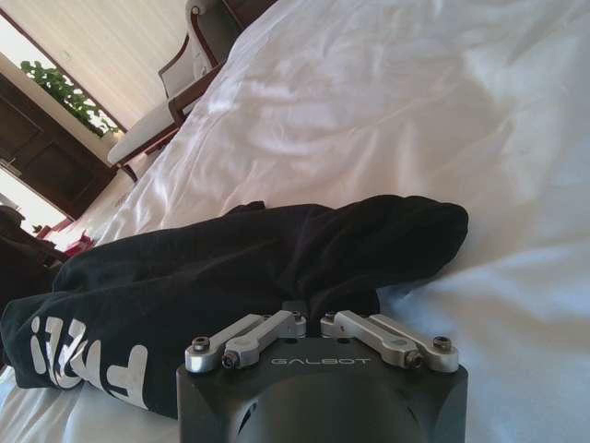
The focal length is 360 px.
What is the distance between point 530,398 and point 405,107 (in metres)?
0.27

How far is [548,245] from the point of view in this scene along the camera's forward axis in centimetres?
17.2

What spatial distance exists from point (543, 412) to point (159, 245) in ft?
1.06

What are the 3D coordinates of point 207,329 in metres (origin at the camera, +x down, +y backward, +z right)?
(0.067, -0.229, -0.053)

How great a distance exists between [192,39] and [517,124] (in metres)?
3.18

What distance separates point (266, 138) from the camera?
1.617 feet

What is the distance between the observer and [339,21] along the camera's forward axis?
654 mm

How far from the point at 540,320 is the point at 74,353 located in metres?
0.30

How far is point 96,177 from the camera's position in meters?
4.78

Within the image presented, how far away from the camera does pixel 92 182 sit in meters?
4.72

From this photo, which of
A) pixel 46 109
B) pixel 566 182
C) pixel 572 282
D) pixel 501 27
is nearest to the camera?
pixel 572 282

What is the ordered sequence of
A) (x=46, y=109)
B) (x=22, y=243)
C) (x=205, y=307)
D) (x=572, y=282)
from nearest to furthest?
1. (x=572, y=282)
2. (x=205, y=307)
3. (x=22, y=243)
4. (x=46, y=109)

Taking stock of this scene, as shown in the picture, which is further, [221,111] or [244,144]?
[221,111]

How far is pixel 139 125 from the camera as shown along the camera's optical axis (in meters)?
3.66

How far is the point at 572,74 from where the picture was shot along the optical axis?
0.757 ft

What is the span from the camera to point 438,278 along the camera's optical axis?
19.7 cm

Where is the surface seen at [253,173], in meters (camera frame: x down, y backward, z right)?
(-0.061, -0.444, -0.045)

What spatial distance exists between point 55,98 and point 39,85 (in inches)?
8.53

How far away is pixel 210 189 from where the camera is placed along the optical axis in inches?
19.14

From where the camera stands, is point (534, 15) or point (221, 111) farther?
point (221, 111)

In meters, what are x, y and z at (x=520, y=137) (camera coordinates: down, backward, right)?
(-0.055, -0.228, 0.146)

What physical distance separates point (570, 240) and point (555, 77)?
0.14 m
